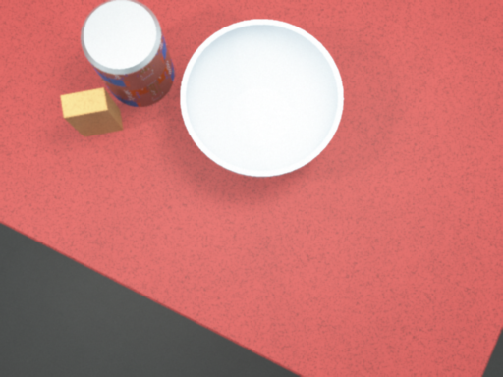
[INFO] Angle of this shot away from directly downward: 9°
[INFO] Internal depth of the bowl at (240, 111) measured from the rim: 7 cm
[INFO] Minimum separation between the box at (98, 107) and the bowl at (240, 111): 7 cm
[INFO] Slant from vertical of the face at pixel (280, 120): 90°
